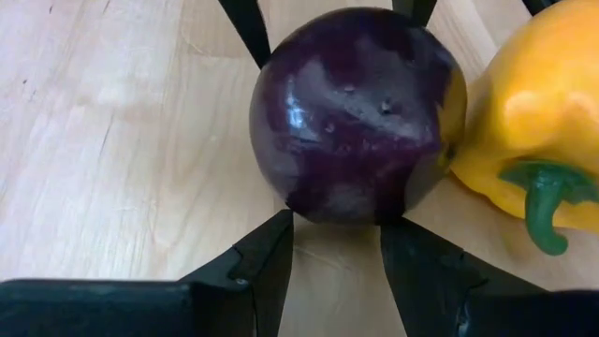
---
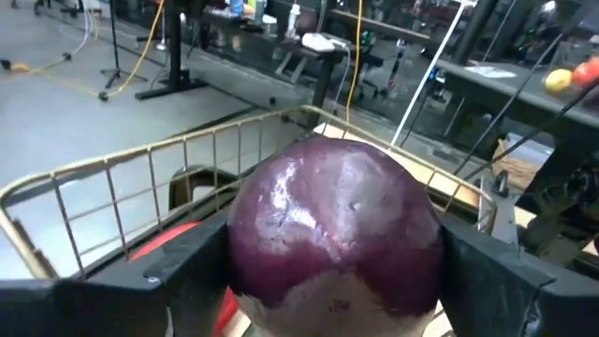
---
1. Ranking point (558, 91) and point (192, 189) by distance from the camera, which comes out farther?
point (558, 91)
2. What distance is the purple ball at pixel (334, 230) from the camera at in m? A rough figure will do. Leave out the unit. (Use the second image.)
0.07
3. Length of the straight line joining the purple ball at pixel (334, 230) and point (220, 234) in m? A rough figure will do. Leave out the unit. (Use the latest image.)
0.03
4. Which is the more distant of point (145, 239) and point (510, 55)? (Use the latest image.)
point (510, 55)
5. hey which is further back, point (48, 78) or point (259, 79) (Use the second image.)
point (259, 79)
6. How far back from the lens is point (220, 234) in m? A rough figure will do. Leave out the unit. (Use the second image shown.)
0.09
